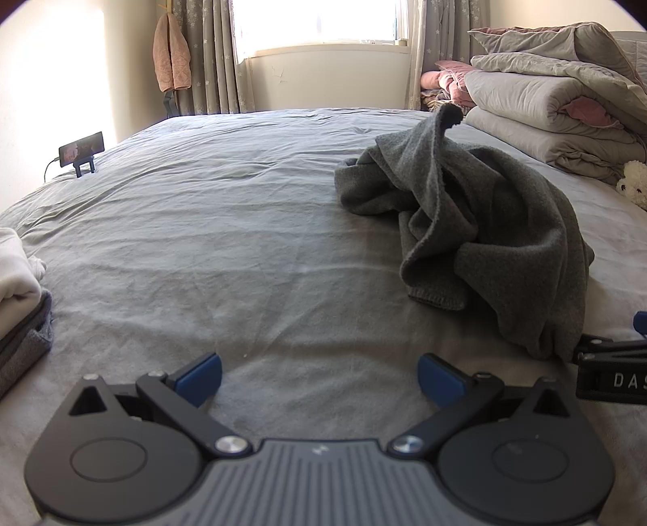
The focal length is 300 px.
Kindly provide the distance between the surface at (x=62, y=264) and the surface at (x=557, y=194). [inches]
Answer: about 17.6 in
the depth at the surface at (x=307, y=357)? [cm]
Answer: about 14.8 cm
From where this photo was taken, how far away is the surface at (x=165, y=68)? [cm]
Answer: about 162.6 cm
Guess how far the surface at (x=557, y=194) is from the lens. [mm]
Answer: about 156 mm
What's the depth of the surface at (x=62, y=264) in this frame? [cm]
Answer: about 23.4 cm
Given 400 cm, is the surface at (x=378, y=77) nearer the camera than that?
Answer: yes
